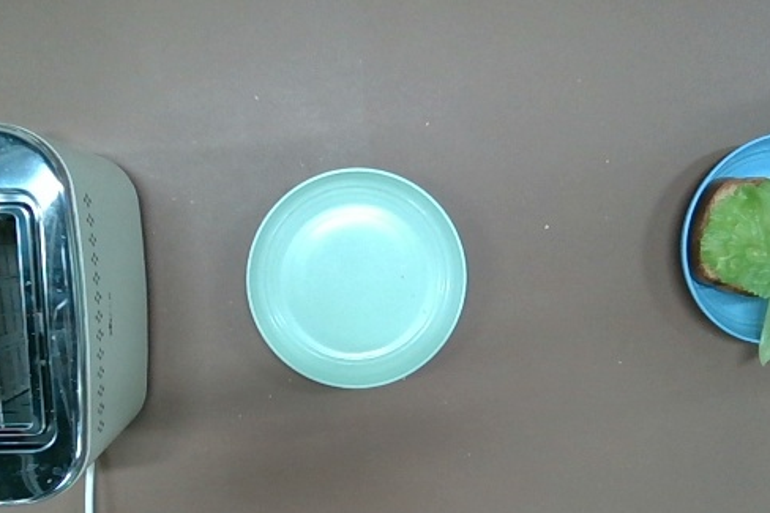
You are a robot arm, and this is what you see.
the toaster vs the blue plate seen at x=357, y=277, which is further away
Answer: blue plate
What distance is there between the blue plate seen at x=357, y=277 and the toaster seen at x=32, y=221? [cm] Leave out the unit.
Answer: 28.3
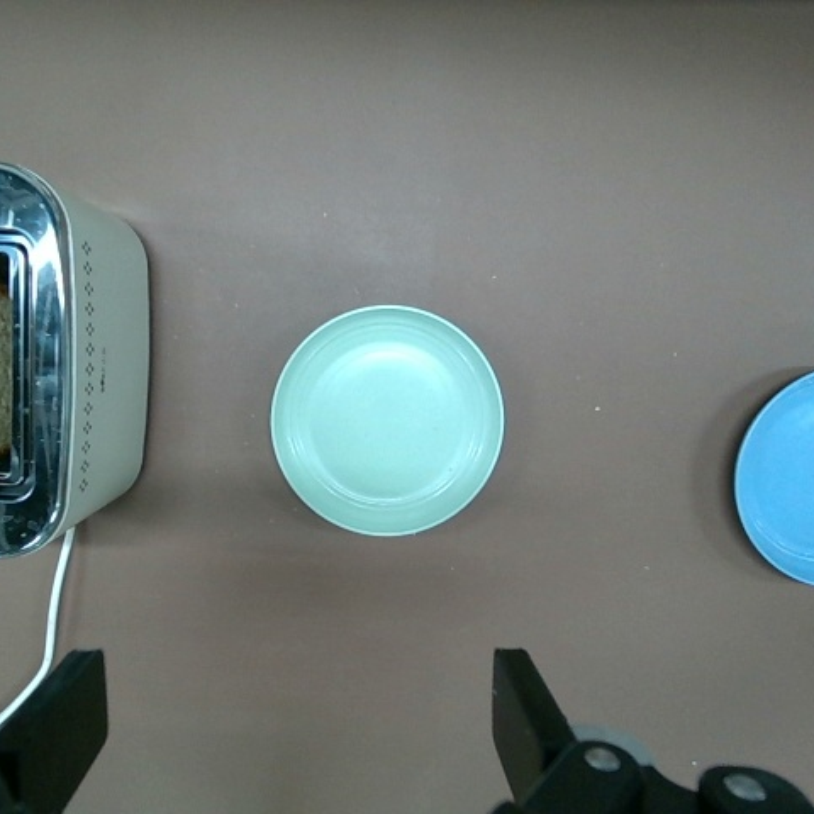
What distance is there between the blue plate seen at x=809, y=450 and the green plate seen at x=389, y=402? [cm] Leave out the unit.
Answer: 37.4
